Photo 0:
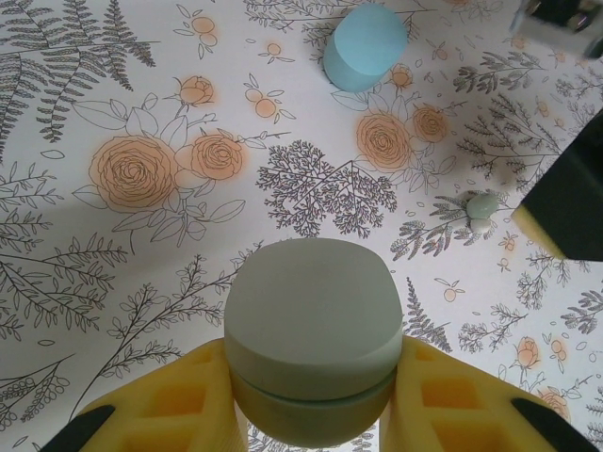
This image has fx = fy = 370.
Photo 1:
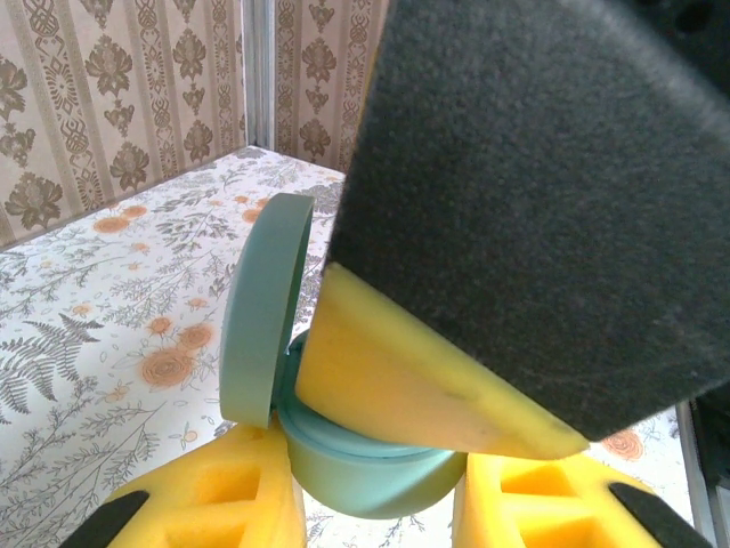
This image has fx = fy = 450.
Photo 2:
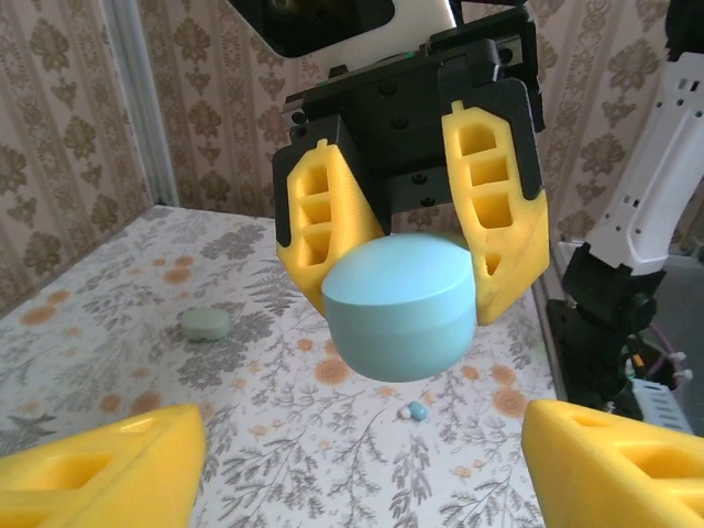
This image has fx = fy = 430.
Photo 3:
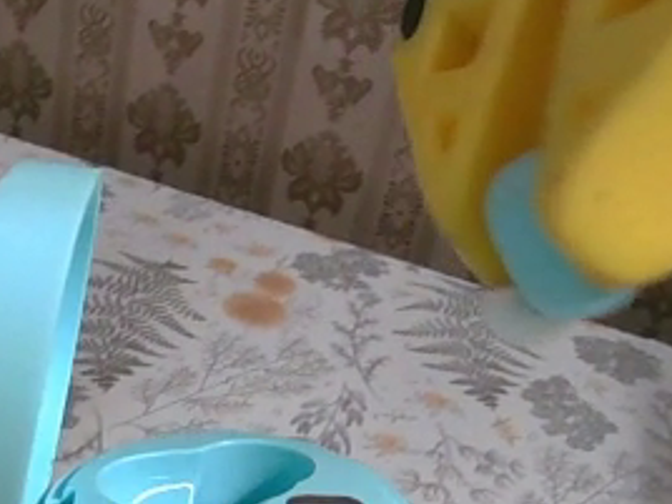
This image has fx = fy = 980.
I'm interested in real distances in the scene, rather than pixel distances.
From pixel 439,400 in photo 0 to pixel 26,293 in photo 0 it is 16.6 centimeters.
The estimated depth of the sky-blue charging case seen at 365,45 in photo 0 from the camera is 21.7 centimeters.
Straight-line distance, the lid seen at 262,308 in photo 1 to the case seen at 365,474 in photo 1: 3.2 centimeters.
